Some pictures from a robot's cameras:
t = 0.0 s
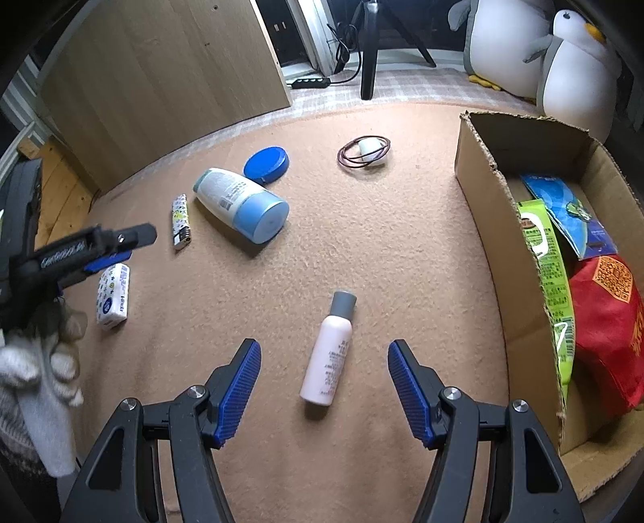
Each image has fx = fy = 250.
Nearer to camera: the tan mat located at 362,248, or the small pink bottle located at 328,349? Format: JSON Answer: {"answer": "small pink bottle"}
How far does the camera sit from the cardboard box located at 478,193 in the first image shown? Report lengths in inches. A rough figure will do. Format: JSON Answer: {"answer_in": 6}
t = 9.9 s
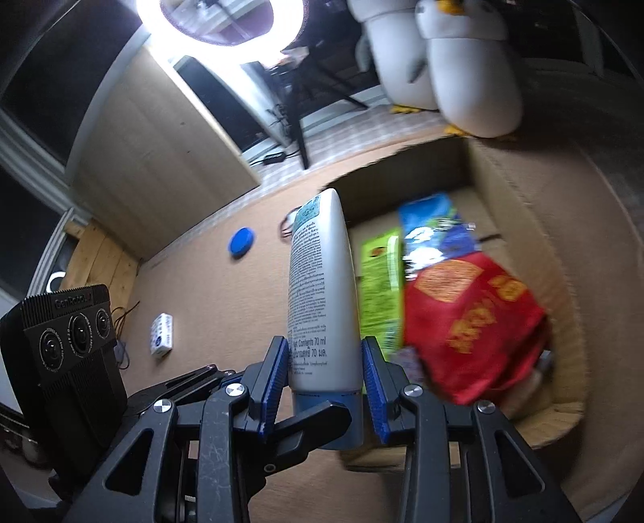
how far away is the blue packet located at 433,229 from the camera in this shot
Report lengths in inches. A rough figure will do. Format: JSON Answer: {"answer_in": 8}
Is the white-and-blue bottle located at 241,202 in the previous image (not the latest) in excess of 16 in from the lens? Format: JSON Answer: {"answer": false}
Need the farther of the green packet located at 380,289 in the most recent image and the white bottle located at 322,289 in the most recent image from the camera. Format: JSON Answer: {"answer": "green packet"}
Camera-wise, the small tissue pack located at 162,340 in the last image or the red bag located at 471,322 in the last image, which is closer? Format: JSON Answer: {"answer": "red bag"}
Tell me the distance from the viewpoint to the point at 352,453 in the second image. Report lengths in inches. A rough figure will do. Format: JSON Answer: {"answer_in": 6}
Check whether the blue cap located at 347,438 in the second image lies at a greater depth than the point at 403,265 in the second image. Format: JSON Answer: {"answer": false}
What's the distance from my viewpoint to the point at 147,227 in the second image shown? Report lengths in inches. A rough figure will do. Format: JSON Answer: {"answer_in": 23}
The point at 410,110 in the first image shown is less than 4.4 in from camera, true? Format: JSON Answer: {"answer": false}
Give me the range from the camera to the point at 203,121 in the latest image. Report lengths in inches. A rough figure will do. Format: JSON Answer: {"answer_in": 14}
